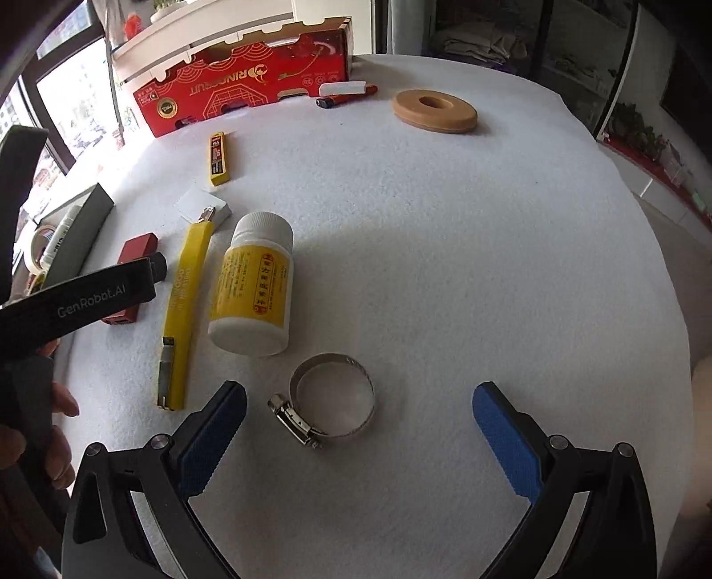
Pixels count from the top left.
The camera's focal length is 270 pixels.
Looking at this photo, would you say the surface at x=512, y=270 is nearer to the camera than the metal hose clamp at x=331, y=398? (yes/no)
no
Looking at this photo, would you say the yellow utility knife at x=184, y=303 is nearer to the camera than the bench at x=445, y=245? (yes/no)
yes
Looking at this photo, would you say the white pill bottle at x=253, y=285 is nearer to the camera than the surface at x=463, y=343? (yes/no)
yes
